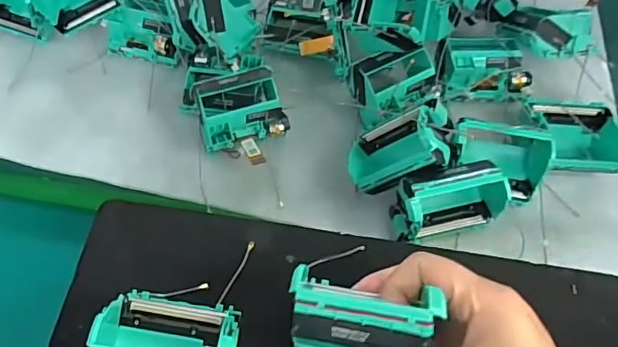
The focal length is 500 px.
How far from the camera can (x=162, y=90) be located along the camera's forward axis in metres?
0.43

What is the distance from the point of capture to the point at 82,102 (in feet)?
1.40

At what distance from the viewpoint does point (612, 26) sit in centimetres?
50.8

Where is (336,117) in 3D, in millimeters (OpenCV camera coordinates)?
(22, -48, 423)

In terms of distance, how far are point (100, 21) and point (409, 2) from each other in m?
0.28

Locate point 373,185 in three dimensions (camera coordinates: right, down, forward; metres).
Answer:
(0.046, 0.008, 0.373)

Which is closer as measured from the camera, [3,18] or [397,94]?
[397,94]

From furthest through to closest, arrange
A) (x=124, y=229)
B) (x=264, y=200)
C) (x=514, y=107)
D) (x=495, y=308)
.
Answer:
(x=514, y=107)
(x=264, y=200)
(x=124, y=229)
(x=495, y=308)

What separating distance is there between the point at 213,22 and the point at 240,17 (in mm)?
23

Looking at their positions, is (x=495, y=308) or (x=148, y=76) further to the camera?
(x=148, y=76)

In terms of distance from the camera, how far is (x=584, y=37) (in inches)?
16.94

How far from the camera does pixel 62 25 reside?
1.400 feet

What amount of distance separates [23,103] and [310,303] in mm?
337

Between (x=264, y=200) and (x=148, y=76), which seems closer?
(x=264, y=200)

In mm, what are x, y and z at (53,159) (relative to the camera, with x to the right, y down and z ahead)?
(-213, -11, 398)

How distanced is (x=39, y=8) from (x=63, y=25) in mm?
26

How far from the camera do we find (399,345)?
0.756 ft

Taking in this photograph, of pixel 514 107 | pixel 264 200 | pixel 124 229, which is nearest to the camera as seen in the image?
pixel 124 229

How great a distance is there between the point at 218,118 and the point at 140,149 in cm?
8.4

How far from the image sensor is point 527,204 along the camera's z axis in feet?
1.29

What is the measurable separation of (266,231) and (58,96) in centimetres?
24.2

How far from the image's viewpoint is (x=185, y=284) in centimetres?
31.2

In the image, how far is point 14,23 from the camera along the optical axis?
448 millimetres
